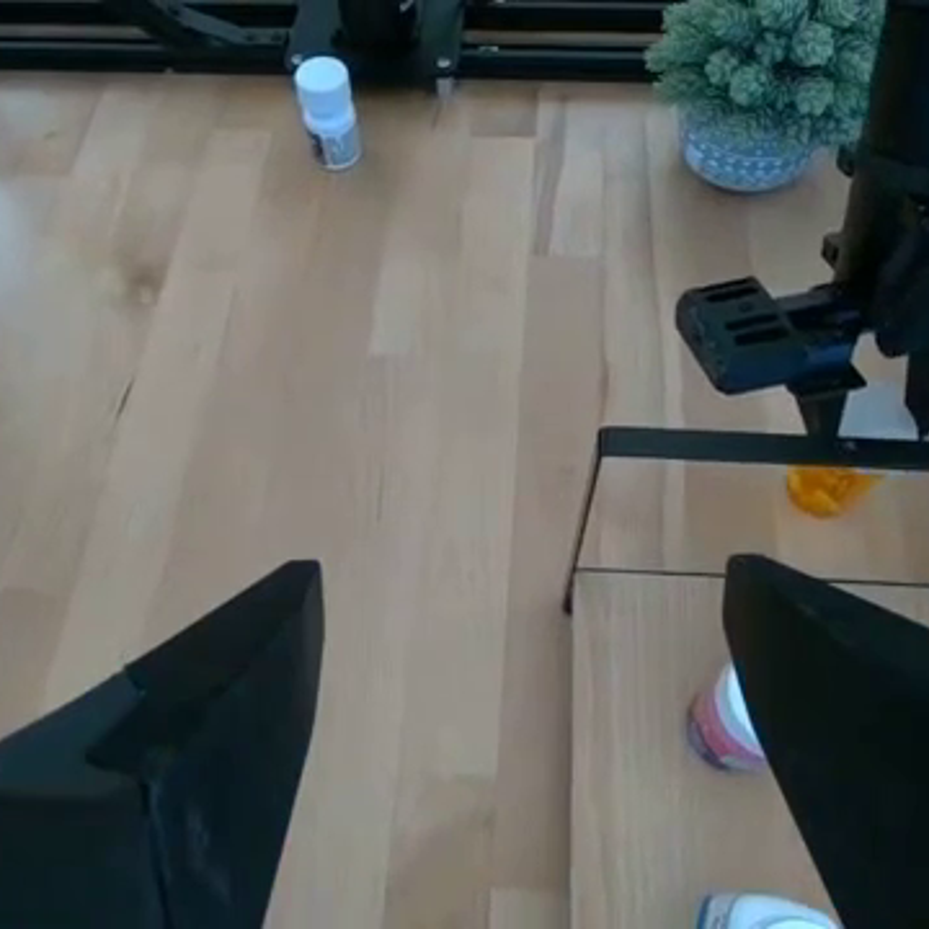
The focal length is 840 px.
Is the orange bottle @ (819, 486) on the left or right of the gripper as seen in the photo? Right.
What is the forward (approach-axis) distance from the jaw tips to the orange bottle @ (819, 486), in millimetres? Around 315 mm.
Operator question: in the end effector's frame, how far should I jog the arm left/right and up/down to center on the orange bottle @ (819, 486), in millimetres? 183 mm right; 112 mm down.
